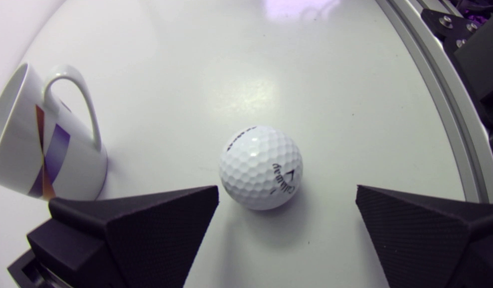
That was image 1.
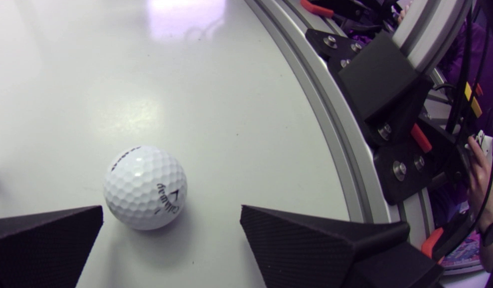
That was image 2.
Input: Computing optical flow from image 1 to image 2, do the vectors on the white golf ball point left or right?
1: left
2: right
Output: 1: left
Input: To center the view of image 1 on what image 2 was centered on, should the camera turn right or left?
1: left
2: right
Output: 2: right
